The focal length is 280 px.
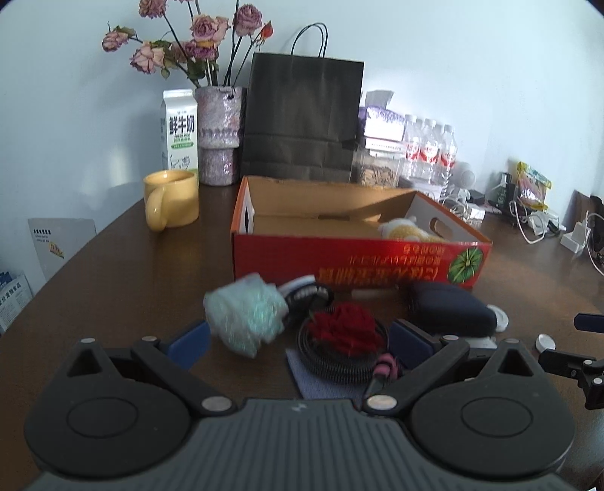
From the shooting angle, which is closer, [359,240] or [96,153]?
[359,240]

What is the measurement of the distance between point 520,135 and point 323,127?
0.707 metres

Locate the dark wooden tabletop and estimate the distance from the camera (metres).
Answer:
(124, 271), 0.309 metres

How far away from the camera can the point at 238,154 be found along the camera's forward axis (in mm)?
644

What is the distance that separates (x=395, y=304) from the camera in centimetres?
30.5

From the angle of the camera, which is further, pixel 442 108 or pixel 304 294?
pixel 442 108

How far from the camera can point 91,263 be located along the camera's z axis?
31.3cm

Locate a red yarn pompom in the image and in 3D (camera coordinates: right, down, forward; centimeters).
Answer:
[345,328], at (3.5, 5.9, 21.1)

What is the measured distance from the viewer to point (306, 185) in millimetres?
476

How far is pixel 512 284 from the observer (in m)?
0.363

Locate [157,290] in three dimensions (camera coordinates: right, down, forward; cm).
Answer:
(-16.1, 4.3, 28.8)

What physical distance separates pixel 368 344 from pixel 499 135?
880 mm

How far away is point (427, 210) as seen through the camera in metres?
0.470

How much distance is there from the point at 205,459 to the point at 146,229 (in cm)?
45.0

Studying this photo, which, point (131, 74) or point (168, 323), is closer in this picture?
point (168, 323)

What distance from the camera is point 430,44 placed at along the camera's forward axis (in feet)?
1.853

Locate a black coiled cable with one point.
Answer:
(339,359)

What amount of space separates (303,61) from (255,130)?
7.82 inches

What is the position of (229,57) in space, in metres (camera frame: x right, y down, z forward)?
(-0.176, -0.484, 0.564)

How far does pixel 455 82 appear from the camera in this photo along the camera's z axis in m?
0.616
